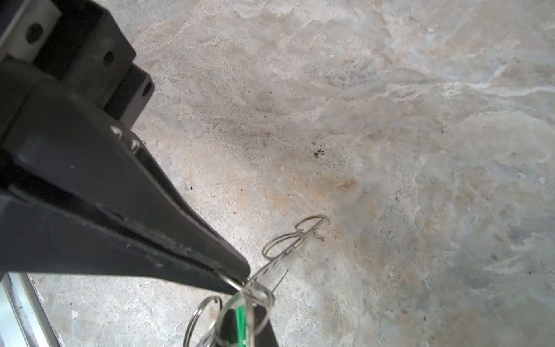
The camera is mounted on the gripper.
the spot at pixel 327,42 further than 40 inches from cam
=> nope
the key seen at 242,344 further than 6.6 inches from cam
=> nope
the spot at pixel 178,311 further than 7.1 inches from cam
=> yep
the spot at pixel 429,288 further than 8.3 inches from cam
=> yep
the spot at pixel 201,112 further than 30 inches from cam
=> nope
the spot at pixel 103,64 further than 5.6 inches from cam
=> nope
